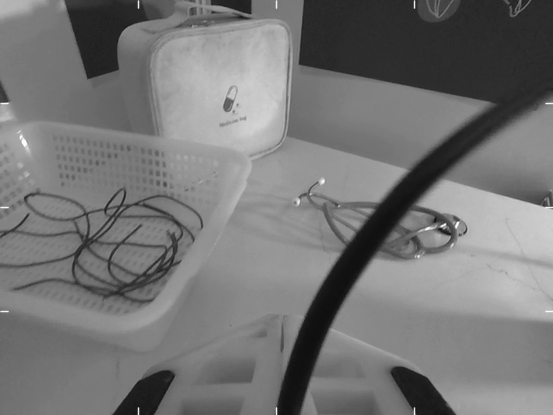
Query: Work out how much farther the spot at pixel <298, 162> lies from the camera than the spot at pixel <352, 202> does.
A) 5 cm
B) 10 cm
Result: B
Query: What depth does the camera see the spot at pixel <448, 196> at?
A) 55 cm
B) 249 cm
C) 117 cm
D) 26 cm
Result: A
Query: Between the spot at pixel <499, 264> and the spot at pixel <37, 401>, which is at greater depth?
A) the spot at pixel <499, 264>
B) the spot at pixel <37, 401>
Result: A
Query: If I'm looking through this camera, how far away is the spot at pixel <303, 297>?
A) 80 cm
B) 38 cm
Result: B
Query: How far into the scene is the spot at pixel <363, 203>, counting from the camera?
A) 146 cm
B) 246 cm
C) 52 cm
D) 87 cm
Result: C
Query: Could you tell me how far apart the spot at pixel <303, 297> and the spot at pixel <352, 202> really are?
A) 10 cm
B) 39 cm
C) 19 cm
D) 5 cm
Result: C
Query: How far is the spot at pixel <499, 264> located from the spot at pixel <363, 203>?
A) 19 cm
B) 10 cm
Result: A
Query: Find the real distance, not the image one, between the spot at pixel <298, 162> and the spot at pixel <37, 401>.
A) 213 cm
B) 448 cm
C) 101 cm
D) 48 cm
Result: D
